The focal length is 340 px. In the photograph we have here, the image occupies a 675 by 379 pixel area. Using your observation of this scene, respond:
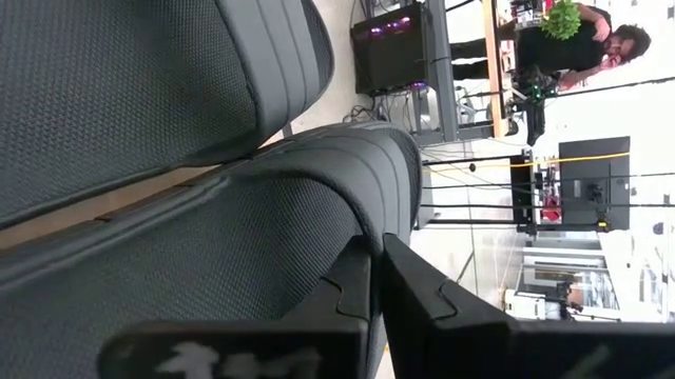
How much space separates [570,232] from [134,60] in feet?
8.51

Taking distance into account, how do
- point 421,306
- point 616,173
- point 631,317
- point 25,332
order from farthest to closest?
point 631,317
point 616,173
point 25,332
point 421,306

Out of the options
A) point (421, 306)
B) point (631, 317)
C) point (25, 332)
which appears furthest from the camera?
point (631, 317)

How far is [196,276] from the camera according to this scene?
0.13m

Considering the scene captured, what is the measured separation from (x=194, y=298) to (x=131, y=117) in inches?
2.94

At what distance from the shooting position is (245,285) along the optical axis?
0.436ft

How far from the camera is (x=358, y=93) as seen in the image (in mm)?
2288

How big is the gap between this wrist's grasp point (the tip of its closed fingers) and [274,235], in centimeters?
4.4

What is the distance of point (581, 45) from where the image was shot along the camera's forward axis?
2.08 meters

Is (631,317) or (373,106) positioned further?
(631,317)

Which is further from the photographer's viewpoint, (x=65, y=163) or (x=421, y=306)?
(x=65, y=163)

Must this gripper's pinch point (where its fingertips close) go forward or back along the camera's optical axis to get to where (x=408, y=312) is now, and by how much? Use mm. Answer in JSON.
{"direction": "back", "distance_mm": 40}

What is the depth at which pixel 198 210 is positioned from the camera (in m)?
0.13

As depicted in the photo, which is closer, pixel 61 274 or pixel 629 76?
pixel 61 274

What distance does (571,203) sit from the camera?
7.259ft

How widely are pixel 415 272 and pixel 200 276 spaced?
0.290ft

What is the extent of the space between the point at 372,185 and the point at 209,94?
0.09 meters

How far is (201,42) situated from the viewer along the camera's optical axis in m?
0.14

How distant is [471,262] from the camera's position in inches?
173.50

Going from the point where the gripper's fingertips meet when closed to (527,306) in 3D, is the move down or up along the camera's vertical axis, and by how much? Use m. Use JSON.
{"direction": "down", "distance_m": 1.699}

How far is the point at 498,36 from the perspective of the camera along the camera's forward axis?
207.8 cm

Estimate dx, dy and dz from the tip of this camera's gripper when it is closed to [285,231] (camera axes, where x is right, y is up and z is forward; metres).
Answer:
(-0.032, 0.003, 0.025)

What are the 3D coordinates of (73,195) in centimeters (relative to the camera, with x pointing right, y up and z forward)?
(-9.5, -0.1, 12.1)

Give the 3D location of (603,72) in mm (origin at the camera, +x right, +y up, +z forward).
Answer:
(1842, 833, 2343)

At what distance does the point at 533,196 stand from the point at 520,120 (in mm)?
559

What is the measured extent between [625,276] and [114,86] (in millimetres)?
5411

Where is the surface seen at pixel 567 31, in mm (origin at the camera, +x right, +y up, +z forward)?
(1305, 917, 1921)
